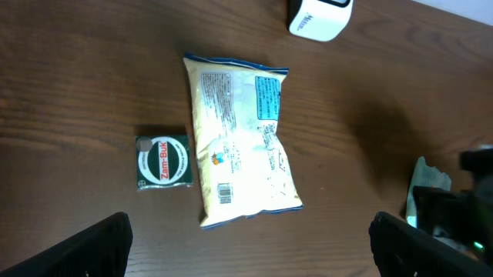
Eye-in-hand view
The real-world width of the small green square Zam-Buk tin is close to 5.9 centimeters.
